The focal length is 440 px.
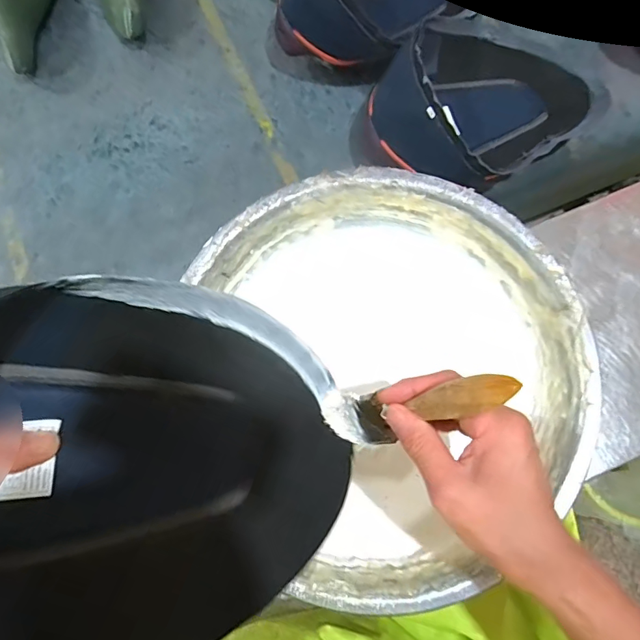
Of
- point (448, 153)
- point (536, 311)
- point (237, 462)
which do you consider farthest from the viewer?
point (448, 153)

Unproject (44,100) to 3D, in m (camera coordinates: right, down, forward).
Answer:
(-0.350, -0.279, 0.565)

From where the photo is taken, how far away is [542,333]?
37.3 centimetres

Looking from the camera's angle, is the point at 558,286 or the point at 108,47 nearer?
the point at 558,286

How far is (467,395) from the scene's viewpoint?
0.236 meters

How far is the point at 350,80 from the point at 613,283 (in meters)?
0.387

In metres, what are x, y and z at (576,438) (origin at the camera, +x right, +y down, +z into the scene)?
(0.191, 0.088, 0.331)

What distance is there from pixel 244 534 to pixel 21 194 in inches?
19.59

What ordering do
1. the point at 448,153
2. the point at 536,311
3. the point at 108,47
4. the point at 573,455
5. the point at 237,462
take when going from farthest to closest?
1. the point at 108,47
2. the point at 448,153
3. the point at 536,311
4. the point at 573,455
5. the point at 237,462

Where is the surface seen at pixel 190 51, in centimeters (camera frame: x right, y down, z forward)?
(-16.9, -35.2, 58.2)

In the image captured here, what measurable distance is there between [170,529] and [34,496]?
0.070m

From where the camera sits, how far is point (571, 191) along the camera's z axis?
518mm

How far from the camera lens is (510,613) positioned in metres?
0.359

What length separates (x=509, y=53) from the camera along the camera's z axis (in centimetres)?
52.8

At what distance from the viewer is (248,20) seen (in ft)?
1.952

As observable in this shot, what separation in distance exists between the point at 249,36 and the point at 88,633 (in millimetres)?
645

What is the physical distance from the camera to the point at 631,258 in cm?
45.8

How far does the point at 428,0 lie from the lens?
1.928 ft

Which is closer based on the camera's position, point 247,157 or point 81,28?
point 247,157

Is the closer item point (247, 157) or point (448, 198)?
point (448, 198)

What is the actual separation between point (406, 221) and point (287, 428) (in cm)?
22.7

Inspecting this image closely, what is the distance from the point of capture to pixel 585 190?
1.706 feet

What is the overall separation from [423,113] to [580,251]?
0.213m
